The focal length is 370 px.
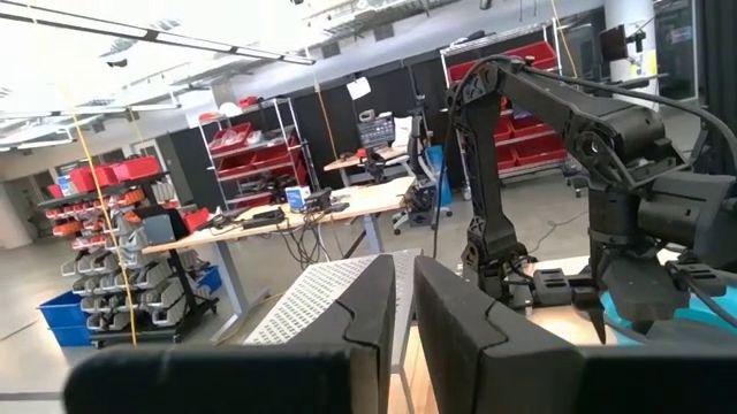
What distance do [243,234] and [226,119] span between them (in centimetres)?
325.3

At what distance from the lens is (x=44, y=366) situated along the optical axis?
2.846 meters

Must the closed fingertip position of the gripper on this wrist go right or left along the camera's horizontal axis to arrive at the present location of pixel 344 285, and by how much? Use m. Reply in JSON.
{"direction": "left", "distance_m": 0.053}

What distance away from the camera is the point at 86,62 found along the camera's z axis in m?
4.175

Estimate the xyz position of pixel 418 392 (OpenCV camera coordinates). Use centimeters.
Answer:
(6.9, 26.9, 54.6)

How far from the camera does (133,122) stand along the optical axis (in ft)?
15.480

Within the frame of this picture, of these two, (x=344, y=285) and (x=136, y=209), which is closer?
(x=344, y=285)

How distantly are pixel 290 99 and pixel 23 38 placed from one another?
2.541 meters

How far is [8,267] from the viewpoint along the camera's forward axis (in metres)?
4.892

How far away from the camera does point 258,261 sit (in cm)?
393.1

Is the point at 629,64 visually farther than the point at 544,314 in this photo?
Yes

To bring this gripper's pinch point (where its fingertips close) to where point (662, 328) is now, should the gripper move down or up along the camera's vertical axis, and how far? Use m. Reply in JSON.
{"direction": "down", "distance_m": 0.150}

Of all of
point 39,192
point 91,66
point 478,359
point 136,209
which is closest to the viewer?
point 478,359

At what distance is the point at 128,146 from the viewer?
4.869m

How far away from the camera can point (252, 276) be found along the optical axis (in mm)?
3564

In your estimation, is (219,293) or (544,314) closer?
(544,314)

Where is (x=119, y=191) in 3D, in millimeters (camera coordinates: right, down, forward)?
(-1750, -131, 2562)

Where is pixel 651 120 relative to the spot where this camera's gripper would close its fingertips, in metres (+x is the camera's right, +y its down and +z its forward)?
(0.274, -0.111, 0.265)

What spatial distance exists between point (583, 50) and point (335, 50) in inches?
109.67

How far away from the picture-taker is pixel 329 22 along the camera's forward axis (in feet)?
14.815

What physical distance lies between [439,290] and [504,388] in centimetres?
3.1

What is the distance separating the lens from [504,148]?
13.398ft

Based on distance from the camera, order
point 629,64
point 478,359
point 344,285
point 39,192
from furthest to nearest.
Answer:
point 39,192, point 629,64, point 344,285, point 478,359

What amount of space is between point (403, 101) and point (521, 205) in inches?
68.36

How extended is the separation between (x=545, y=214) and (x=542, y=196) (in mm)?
537

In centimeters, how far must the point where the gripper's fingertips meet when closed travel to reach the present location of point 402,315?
38.2

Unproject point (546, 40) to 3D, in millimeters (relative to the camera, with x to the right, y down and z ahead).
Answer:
(1809, -1756, 3824)
